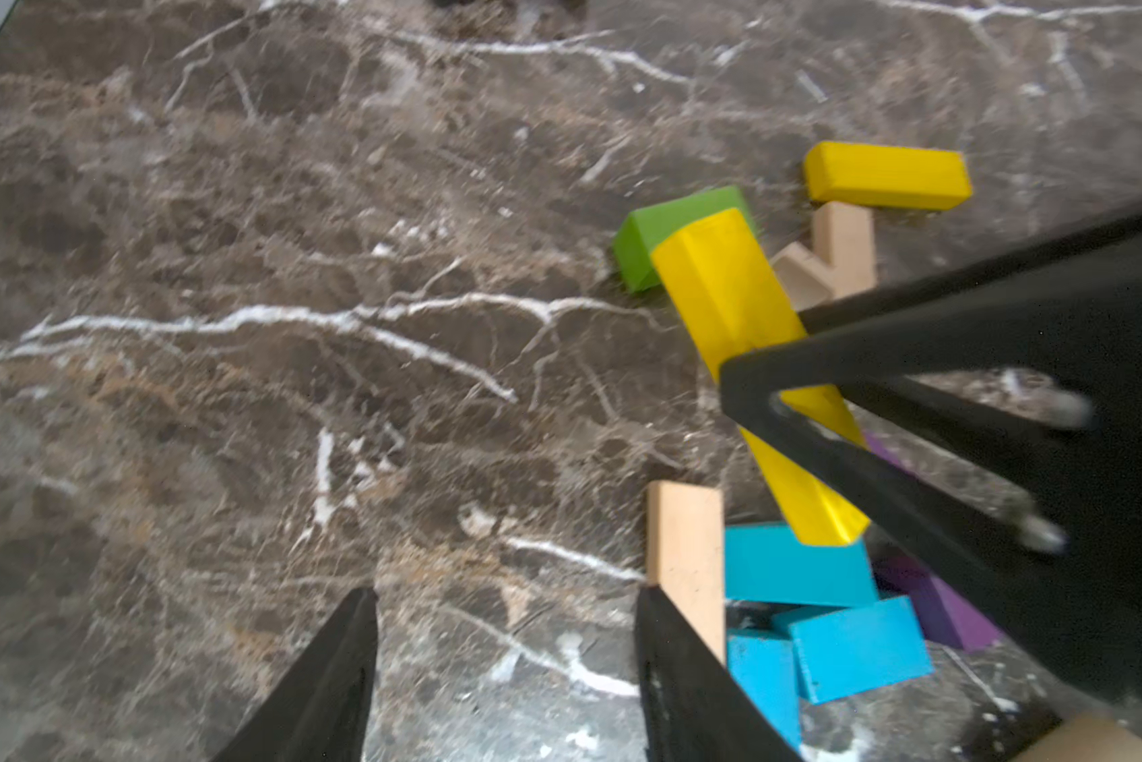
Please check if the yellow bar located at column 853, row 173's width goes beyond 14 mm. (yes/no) yes
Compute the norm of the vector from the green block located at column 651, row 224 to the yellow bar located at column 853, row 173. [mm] 142 mm
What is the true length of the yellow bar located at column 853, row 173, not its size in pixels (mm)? 97 mm
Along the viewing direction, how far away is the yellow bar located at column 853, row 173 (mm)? 260 mm
